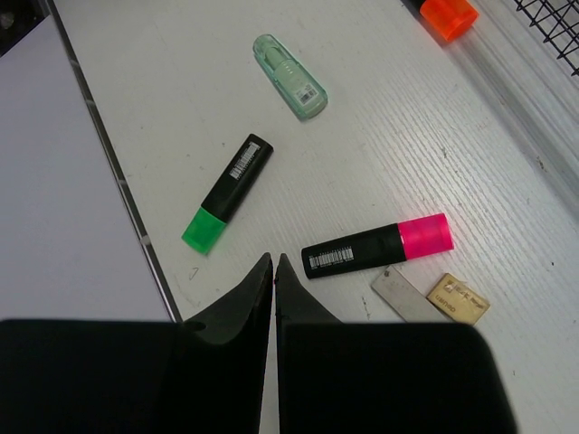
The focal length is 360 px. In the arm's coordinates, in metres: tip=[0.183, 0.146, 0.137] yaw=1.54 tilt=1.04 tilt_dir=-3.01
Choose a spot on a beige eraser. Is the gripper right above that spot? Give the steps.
Beige eraser: at (450, 296)
Where the gripper would land: (324, 265)
Gap right in the image ≈ 0.085 m
Gap up in the image ≈ -0.019 m
Image right, in the arm's axes = (cos(yaw), sin(yaw)) = (cos(1.54), sin(1.54)) = (0.031, 1.000)
Image up, in the arm's axes = (-sin(yaw), cos(yaw)) = (-1.000, 0.031)
Move = gap right * image right + gap up * image up = 0.085 * (0.031, 1.000) + (-0.019) * (-1.000, 0.031) = (0.022, 0.084) m
Goal = tip + move = (0.183, 0.146) + (0.022, 0.084) = (0.205, 0.230) m
Distance to move = sqrt(0.022^2 + 0.084^2) = 0.087 m
Lined up (within 0.02 m)? 0.087 >= 0.02, so no
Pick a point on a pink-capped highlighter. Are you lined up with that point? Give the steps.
Pink-capped highlighter: at (394, 243)
Where the gripper would land: (324, 265)
Gap right in the image ≈ 0.051 m
Gap up in the image ≈ 0.016 m
Image right, in the arm's axes = (cos(yaw), sin(yaw)) = (cos(1.54), sin(1.54)) = (0.031, 1.000)
Image up, in the arm's axes = (-sin(yaw), cos(yaw)) = (-1.000, 0.031)
Move = gap right * image right + gap up * image up = 0.051 * (0.031, 1.000) + 0.016 * (-1.000, 0.031) = (-0.014, 0.051) m
Goal = tip + move = (0.183, 0.146) + (-0.014, 0.051) = (0.169, 0.197) m
Distance to move = sqrt((-0.014)^2 + 0.051^2) = 0.053 m
Lined up (within 0.02 m)? 0.053 >= 0.02, so no
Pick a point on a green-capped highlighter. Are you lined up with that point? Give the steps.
Green-capped highlighter: at (223, 199)
Where the gripper would land: (324, 265)
Gap right in the image ≈ -0.081 m
Gap up in the image ≈ 0.053 m
Image right, in the arm's axes = (cos(yaw), sin(yaw)) = (cos(1.54), sin(1.54)) = (0.031, 1.000)
Image up, in the arm's axes = (-sin(yaw), cos(yaw)) = (-1.000, 0.031)
Move = gap right * image right + gap up * image up = -0.081 * (0.031, 1.000) + 0.053 * (-1.000, 0.031) = (-0.056, -0.079) m
Goal = tip + move = (0.183, 0.146) + (-0.056, -0.079) = (0.127, 0.067) m
Distance to move = sqrt((-0.056)^2 + (-0.079)^2) = 0.097 m
Lined up (within 0.02 m)? 0.097 >= 0.02, so no
